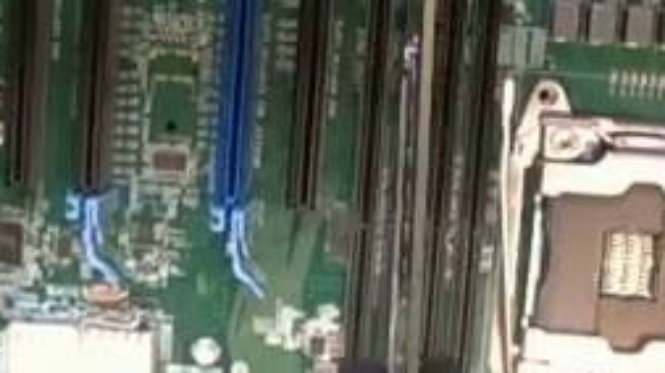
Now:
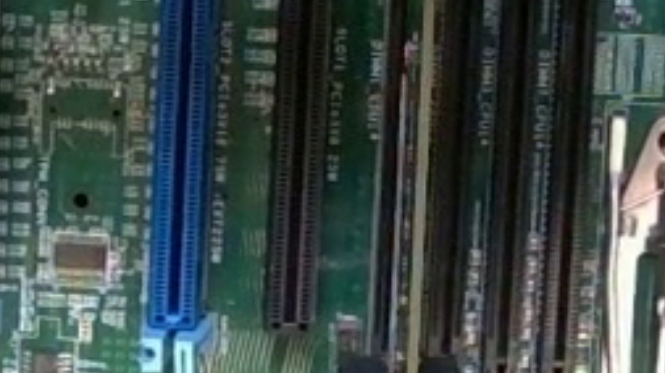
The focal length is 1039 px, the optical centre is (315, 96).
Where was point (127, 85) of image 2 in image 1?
[202, 53]
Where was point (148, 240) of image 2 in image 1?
[214, 151]
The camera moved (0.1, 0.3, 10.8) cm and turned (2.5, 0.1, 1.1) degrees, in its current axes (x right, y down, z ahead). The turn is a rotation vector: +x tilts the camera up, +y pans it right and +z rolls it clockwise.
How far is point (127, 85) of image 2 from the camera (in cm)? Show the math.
In image 1: (202, 53)
Lens distortion: small
Without the rotation = (202, 53) rotated by (-2.5, -0.1, -1.1) degrees = (200, 101)
Parallax in x = 200 − 127 = 73 px
Pixels from centre = 200 − 315 = -115 px
Depth = (focal length × move right − pixels from centre × move ahead) / parallax = (1039 × 0.1 − (-115) × 10.8) / 73 = (103.9 − (-1242)) / 73 = 1345.9 / 73 = 18.4 cm
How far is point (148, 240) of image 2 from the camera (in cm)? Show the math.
In image 1: (214, 151)
Lens distortion: small
Without the rotation = (214, 151) rotated by (-2.5, -0.1, -1.1) degrees = (213, 199)
Parallax in x = 213 − 148 = 65 px
Pixels from centre = 213 − 315 = -102 px
Depth = (focal length × move right − pixels from centre × move ahead) / parallax = (1039 × 0.1 − (-102) × 10.8) / 65 = (103.9 − (-1101.6)) / 65 = 1205.5 / 65 = 18.5 cm
